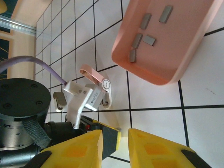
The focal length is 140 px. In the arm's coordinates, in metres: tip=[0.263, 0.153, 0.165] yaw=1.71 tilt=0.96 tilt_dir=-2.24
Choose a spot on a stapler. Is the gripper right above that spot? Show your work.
Stapler: at (106, 89)
Going straight down, the gripper lands at: (189, 120)
Gap right in the picture ≈ -0.157 m
Gap up in the picture ≈ 0.063 m
Picture right, in the arm's axes = (cos(yaw), sin(yaw)) = (cos(1.71), sin(1.71)) = (-0.139, 0.990)
Picture up, in the arm's axes = (-sin(yaw), cos(yaw)) = (-0.990, -0.139)
Move = gap right × picture right + gap up × picture up = -0.157 × (-0.139, 0.990) + 0.063 × (-0.990, -0.139) = (-0.041, -0.164) m
New position = tip + move = (0.263, 0.153) + (-0.041, -0.164) = (0.222, -0.011) m
Length of the move = √((-0.041)² + (-0.164)²) = 0.169 m
Lined up (within 0.02 m)? 0.169 ≥ 0.02, so no
